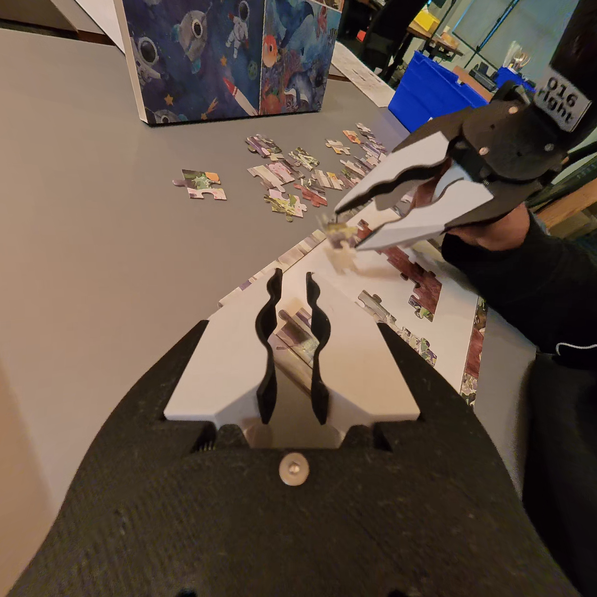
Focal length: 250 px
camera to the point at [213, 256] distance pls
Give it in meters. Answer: 0.190 m.
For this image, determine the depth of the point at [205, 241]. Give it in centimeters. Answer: 19.5 cm.
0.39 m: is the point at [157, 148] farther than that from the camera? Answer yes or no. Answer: No.
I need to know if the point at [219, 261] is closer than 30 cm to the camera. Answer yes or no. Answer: Yes.
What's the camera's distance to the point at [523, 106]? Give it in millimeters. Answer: 189 mm.
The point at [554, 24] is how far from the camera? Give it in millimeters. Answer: 3907 mm.
